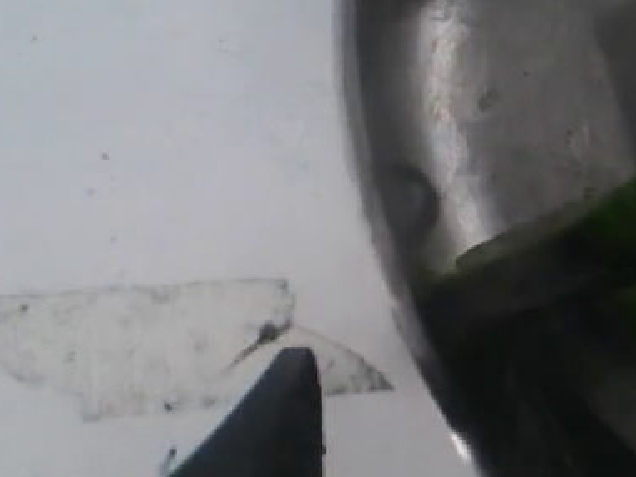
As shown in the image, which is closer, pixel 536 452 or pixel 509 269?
pixel 536 452

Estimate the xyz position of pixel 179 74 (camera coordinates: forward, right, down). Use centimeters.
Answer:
(14.6, -2.4, -2.9)

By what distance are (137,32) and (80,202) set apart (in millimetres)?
32

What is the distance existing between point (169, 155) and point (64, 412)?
44mm

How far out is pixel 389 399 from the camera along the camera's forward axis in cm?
13.7

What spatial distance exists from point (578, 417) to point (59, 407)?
8.0 centimetres

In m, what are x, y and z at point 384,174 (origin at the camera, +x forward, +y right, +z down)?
(0.143, 0.012, -0.011)

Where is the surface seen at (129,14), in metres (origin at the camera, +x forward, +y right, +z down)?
(0.147, -0.033, -0.040)

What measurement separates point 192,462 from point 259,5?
89mm

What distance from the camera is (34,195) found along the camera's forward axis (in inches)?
5.50

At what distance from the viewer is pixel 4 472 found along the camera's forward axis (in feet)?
0.433

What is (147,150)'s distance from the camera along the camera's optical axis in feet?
0.467

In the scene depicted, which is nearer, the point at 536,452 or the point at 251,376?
the point at 536,452

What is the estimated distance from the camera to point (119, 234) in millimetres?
139

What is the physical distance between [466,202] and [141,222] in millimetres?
55

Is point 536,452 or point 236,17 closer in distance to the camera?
point 536,452

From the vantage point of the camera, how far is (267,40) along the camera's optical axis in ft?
0.485

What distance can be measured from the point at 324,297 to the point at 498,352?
1.20 inches

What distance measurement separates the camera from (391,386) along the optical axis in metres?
0.138

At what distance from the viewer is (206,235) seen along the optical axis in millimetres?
140

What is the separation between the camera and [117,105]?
0.144 m
